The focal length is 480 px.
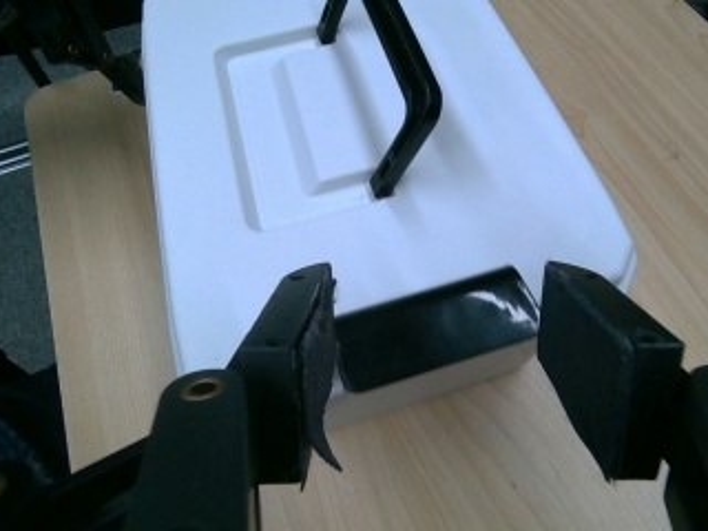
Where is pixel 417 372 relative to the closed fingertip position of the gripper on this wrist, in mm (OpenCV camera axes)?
(1, 26, 41)

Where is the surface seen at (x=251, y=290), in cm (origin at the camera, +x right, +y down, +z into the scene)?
(-3.7, 0.9, 18.0)

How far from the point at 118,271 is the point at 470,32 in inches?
11.20

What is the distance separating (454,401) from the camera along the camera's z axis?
0.292 metres

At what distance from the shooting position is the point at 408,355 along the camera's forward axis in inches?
6.04

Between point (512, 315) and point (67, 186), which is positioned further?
point (67, 186)

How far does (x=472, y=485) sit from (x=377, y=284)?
16.3 cm

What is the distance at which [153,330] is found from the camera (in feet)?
1.097

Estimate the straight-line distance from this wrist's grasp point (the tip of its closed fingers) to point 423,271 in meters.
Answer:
0.066

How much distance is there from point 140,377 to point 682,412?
0.320 meters

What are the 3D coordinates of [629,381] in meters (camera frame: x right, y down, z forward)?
(0.041, 0.017, 0.067)

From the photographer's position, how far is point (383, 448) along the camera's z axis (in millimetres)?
284

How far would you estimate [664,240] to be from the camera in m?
0.325

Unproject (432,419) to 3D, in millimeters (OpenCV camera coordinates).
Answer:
(48, 94, 289)

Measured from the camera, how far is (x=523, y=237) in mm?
178

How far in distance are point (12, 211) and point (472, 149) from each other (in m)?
1.359

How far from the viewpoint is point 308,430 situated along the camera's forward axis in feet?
0.254

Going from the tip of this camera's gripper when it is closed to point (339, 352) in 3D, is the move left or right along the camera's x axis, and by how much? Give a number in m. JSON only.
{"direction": "left", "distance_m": 0.023}

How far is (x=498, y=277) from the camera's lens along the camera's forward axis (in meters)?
0.161

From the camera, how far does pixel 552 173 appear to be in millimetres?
190

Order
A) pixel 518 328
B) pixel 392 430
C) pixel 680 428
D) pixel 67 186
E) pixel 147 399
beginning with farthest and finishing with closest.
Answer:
pixel 67 186
pixel 147 399
pixel 392 430
pixel 518 328
pixel 680 428

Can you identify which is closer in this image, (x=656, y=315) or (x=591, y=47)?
(x=656, y=315)

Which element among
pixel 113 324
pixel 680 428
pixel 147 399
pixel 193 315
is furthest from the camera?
pixel 113 324

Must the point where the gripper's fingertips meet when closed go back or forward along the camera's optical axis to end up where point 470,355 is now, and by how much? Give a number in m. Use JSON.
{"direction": "forward", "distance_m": 0.041}

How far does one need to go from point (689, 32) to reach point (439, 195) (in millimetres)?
401

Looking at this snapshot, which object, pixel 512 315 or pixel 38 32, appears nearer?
pixel 512 315

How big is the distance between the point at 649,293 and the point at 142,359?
0.341 metres
